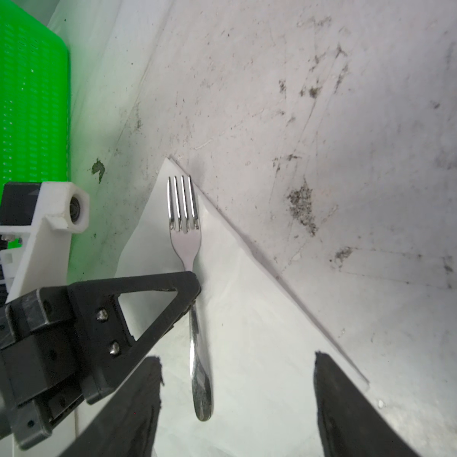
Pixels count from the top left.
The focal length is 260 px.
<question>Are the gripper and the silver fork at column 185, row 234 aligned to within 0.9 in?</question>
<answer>no</answer>
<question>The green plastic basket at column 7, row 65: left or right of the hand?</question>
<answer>left</answer>
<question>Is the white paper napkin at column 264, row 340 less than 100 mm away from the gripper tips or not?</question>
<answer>yes</answer>
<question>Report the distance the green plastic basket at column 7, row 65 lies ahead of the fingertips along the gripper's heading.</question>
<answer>26.5 cm</answer>
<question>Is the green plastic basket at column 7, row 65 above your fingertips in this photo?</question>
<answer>yes</answer>
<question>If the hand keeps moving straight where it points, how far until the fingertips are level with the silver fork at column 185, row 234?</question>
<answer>11.4 cm</answer>
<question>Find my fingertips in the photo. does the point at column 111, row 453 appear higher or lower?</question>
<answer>lower</answer>
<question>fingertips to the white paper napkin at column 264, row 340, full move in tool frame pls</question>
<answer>2.1 cm right, 4.8 cm down and 5.1 cm forward</answer>
